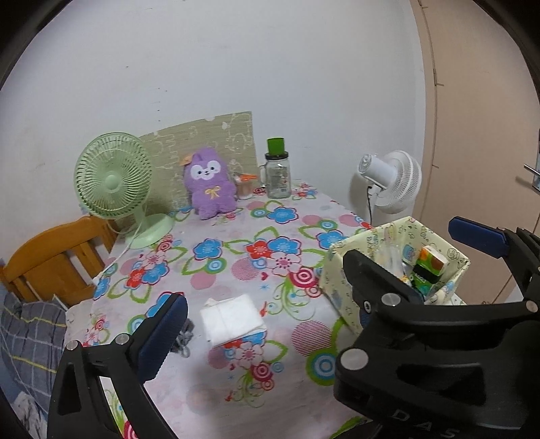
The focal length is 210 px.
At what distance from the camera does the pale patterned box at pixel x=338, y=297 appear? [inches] approximately 11.1 in
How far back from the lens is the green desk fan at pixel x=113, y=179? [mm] approximately 352 mm
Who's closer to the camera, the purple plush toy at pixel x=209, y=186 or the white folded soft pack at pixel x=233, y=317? the white folded soft pack
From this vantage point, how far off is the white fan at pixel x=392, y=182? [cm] approximately 74.4 cm
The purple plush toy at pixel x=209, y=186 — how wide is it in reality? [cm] approximately 13.6 cm
